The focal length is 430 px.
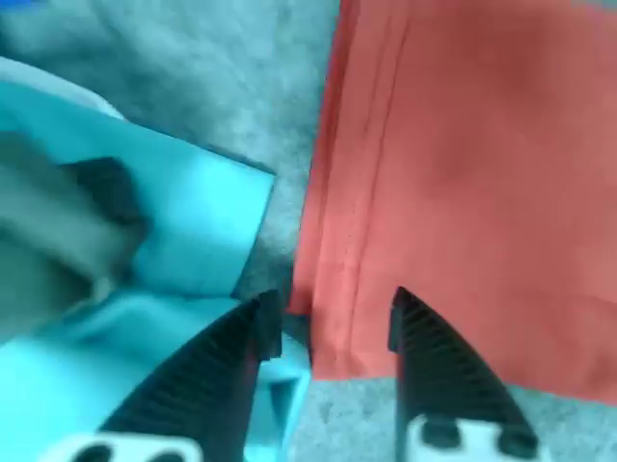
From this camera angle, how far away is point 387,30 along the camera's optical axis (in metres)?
0.148

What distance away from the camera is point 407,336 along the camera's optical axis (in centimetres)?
10.7

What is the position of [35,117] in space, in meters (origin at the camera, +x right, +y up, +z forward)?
(-0.094, 0.039, 0.150)

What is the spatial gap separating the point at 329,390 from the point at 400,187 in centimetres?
10.0

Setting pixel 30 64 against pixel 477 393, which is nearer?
pixel 477 393

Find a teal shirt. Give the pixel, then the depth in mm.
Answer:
(194, 221), 162 mm

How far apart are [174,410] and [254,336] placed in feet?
0.107

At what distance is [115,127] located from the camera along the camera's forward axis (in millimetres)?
154

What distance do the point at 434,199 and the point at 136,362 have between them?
120 millimetres

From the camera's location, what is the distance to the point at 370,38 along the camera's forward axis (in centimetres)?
14.8

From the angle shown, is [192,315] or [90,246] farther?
[192,315]

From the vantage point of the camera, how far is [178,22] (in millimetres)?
151

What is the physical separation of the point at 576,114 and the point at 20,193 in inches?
7.16

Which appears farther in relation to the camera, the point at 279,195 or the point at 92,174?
the point at 279,195

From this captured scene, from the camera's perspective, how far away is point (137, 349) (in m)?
0.131

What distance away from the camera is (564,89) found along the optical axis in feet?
0.523

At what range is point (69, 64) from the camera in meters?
0.155

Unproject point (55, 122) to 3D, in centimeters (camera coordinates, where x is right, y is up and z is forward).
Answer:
(-8.7, 3.8, 15.1)
